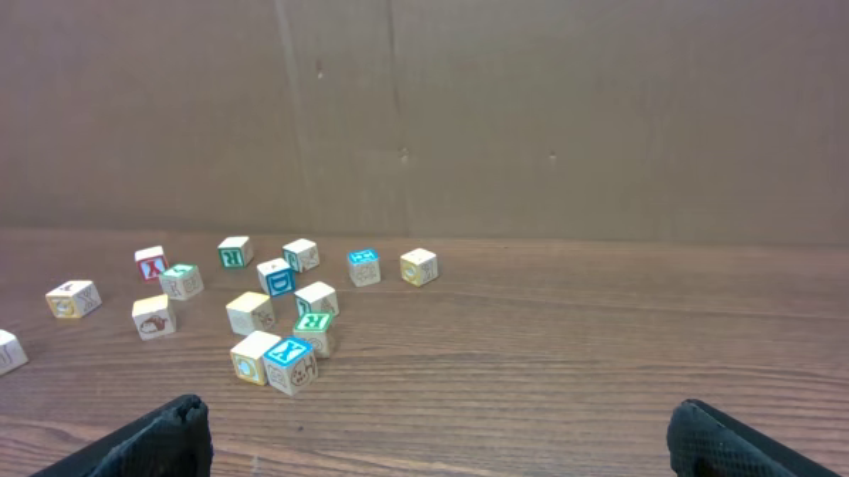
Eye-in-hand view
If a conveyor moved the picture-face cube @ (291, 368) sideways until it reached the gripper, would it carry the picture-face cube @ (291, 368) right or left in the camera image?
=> right
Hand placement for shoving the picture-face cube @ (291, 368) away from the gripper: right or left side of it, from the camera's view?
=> right
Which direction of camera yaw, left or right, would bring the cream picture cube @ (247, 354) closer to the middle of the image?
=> left
